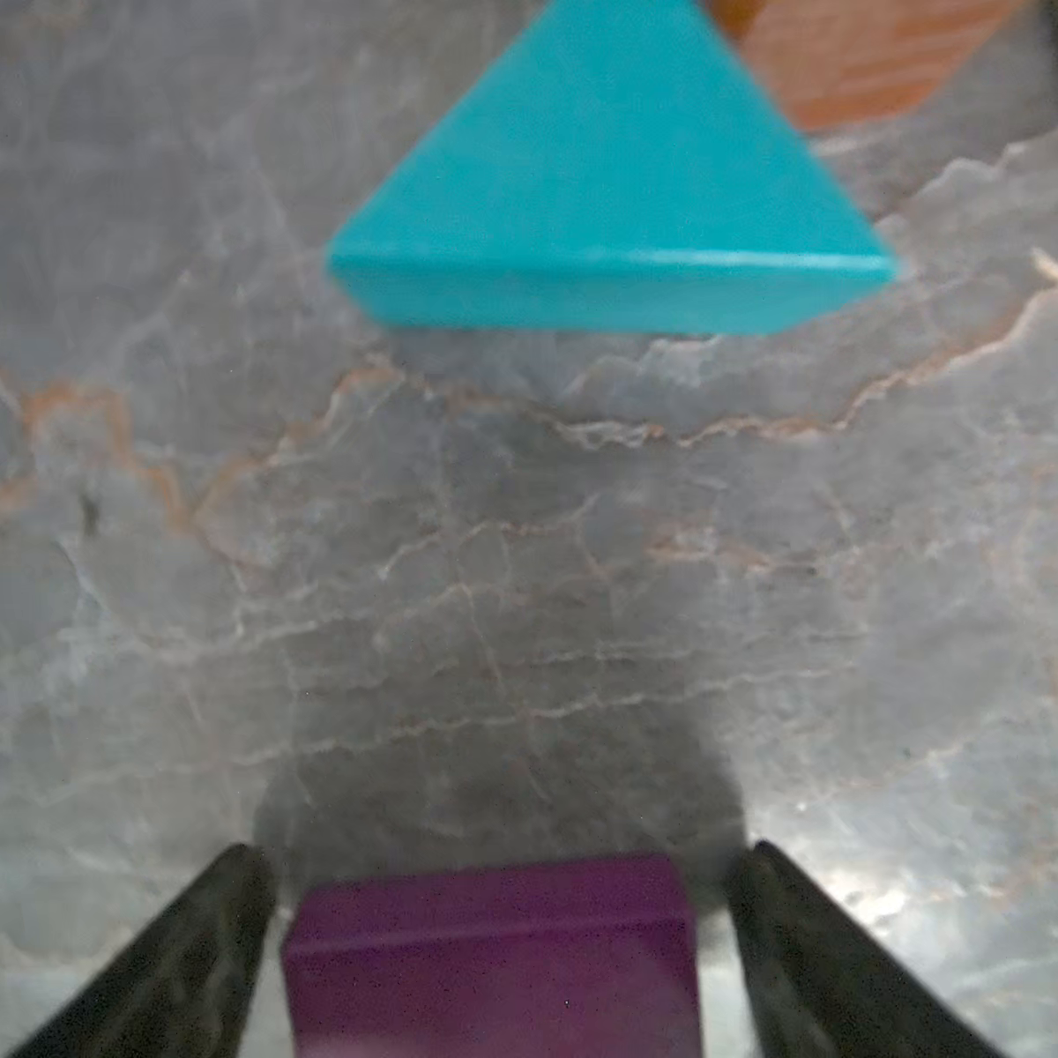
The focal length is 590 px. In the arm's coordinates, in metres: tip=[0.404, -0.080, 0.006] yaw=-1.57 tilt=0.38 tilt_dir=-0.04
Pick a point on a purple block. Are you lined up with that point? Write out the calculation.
Purple block: pixel (488, 951)
Where the gripper would land: (495, 870)
Error right in the image ≈ -0.002 m
Error up in the image ≈ -0.004 m
Image right, in the arm's axes = (cos(yaw), sin(yaw)) = (cos(-1.57), sin(-1.57)) = (0.001, -1.000)
Image up, in the arm's axes = (-sin(yaw), cos(yaw)) = (1.000, 0.001)
Move = error right * image right + error up * image up = -0.002 * (0.001, -1.000) + (-0.004) * (1.000, 0.001) = (-0.004, 0.002) m
New position = tip + move = (0.404, -0.080) + (-0.004, 0.002) = (0.400, -0.078) m
Distance to move = sqrt((-0.004)^2 + 0.002^2) = 0.004 m
Lined up (within 0.02 m)? 0.004 < 0.02, so yes
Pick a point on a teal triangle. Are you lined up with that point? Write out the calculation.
Teal triangle: pixel (607, 182)
Where the gripper would land: (495, 870)
Error right in the image ≈ 0.011 m
Error up in the image ≈ 0.085 m
Image right, in the arm's axes = (cos(yaw), sin(yaw)) = (cos(-1.57), sin(-1.57)) = (0.001, -1.000)
Image up, in the arm's axes = (-sin(yaw), cos(yaw)) = (1.000, 0.001)
Move = error right * image right + error up * image up = 0.011 * (0.001, -1.000) + 0.085 * (1.000, 0.001) = (0.085, -0.011) m
New position = tip + move = (0.404, -0.080) + (0.085, -0.011) = (0.489, -0.091) m
Distance to move = sqrt(0.085^2 + (-0.011)^2) = 0.086 m
Lined up (within 0.02 m)? 0.086 >= 0.02, so no
